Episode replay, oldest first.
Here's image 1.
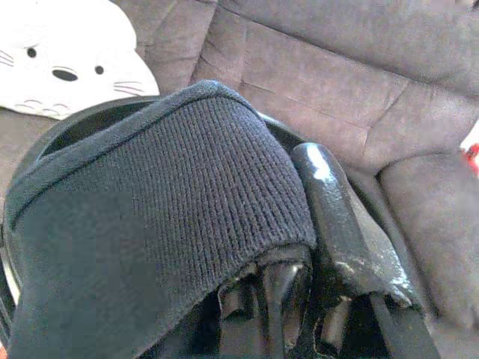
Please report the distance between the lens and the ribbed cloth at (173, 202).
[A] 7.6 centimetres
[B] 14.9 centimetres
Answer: [A] 7.6 centimetres
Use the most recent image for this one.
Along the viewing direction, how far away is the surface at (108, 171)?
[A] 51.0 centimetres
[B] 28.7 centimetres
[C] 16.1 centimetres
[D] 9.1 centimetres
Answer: [D] 9.1 centimetres
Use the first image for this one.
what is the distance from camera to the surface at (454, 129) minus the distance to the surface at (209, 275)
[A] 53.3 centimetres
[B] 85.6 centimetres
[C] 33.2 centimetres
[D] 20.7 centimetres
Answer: [B] 85.6 centimetres
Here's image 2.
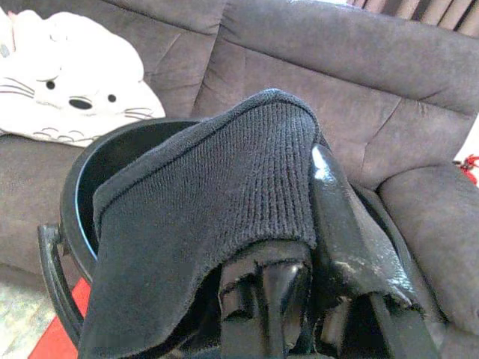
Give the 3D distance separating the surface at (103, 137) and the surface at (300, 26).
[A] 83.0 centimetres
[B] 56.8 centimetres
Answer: [A] 83.0 centimetres
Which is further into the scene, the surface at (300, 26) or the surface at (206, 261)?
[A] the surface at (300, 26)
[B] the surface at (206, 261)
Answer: [A] the surface at (300, 26)
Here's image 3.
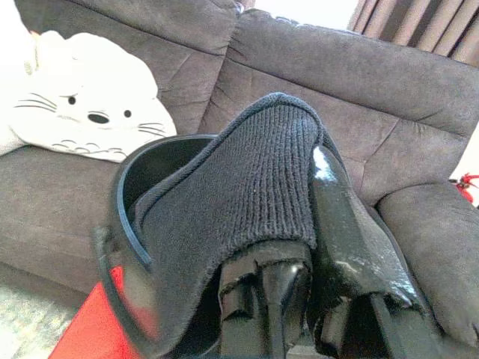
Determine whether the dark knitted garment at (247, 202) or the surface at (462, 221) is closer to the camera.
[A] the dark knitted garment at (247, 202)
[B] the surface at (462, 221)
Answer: [A] the dark knitted garment at (247, 202)
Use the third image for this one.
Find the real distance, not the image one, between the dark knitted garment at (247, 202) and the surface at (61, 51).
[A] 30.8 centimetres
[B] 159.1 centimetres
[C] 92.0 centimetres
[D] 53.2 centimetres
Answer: [C] 92.0 centimetres
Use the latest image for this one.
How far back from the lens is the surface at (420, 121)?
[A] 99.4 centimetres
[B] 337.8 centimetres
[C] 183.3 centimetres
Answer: [A] 99.4 centimetres
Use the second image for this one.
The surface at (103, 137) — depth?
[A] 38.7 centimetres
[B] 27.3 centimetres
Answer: [B] 27.3 centimetres
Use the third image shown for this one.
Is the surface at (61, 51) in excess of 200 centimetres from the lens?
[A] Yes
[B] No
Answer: [B] No
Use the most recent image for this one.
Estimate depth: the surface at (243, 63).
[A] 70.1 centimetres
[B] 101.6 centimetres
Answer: [B] 101.6 centimetres
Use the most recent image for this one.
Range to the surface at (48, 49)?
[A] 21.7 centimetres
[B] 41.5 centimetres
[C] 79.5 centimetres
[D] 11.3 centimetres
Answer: [C] 79.5 centimetres
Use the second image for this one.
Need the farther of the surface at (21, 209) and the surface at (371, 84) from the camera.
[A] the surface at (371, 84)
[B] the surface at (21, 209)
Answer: [A] the surface at (371, 84)
